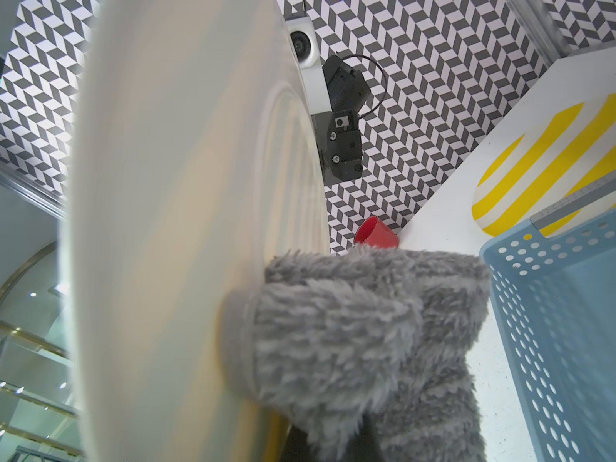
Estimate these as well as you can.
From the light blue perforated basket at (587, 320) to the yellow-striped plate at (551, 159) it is 26.6 centimeters.
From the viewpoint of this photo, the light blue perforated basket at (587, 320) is 25.7 centimeters away.
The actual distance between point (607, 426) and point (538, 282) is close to 14.7 centimeters.
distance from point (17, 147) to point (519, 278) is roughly 104.3 centimeters
